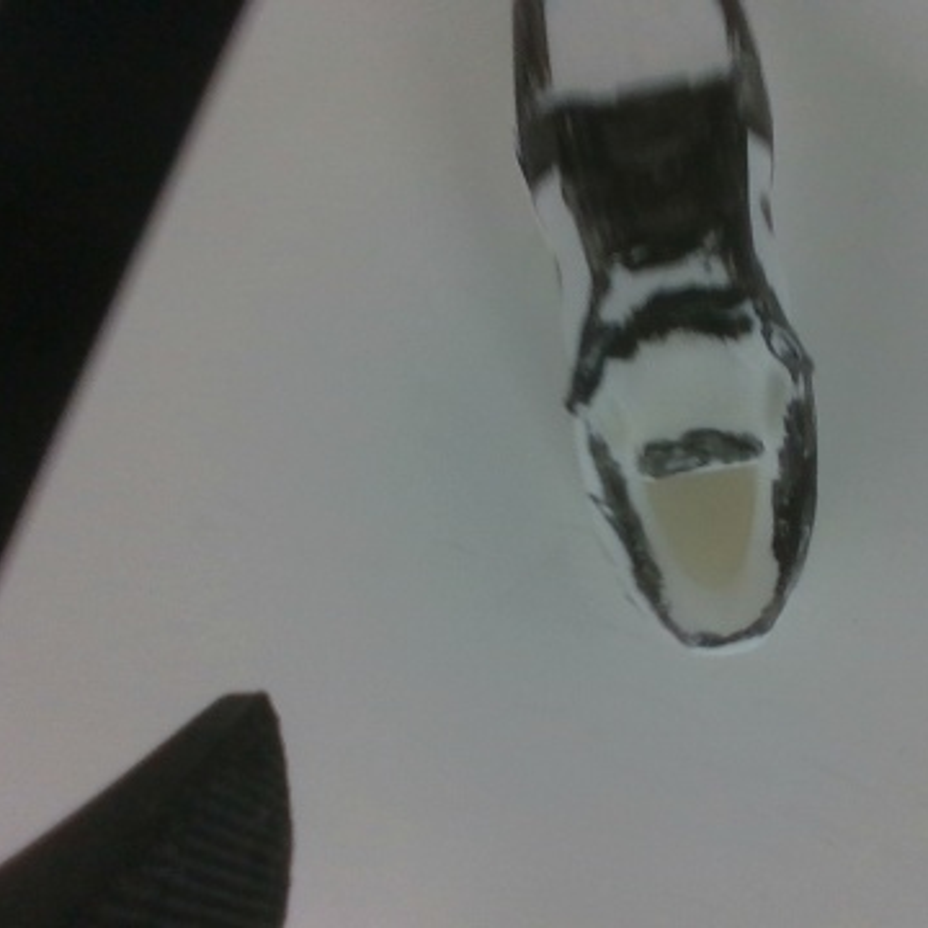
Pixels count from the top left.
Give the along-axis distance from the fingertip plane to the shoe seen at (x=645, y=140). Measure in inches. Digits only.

5.1

